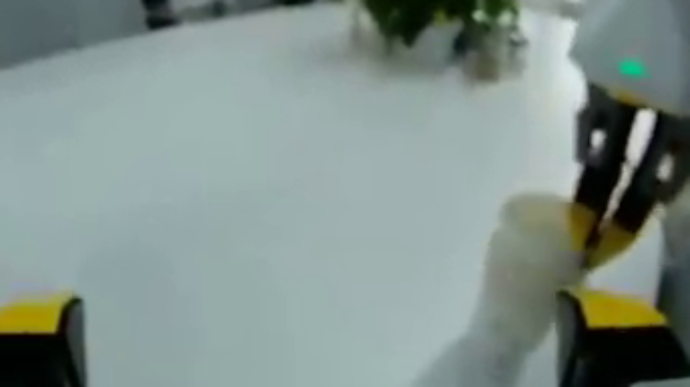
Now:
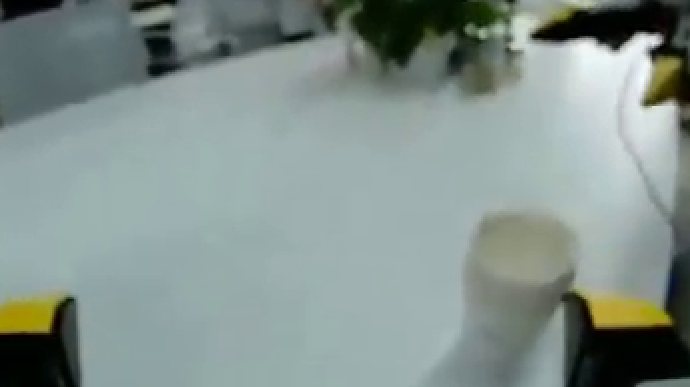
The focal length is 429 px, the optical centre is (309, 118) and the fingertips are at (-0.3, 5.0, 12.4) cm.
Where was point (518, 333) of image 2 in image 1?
[527, 329]
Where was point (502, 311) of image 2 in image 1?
[513, 304]
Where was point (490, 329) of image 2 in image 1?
[501, 322]
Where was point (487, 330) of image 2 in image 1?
[498, 322]
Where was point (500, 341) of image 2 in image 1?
[507, 336]
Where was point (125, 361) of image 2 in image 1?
[123, 340]
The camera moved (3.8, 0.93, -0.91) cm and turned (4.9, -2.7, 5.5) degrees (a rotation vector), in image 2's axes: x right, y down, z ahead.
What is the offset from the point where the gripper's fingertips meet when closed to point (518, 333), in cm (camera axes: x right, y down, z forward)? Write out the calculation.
Same point in image 1: (527, 329)
Lens distortion: too large to triangulate
Depth ≈ 21.1 cm
Right of the camera ≈ 12.5 cm
Down from the camera ≈ 12.9 cm
Offset = (right, down, depth) − fingertips = (12.5, 12.9, 21.1) − (-0.3, 5.0, 12.4) = (12.8, 7.9, 8.7) cm
Between the fingers? no
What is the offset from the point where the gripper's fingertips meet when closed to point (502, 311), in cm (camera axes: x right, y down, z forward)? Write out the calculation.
Same point in image 1: (513, 304)
Lens distortion: too large to triangulate
Depth ≈ 21.1 cm
Right of the camera ≈ 11.1 cm
Down from the camera ≈ 11.1 cm
Offset = (right, down, depth) − fingertips = (11.1, 11.1, 21.1) − (-0.3, 5.0, 12.4) = (11.4, 6.1, 8.7) cm
Between the fingers? no
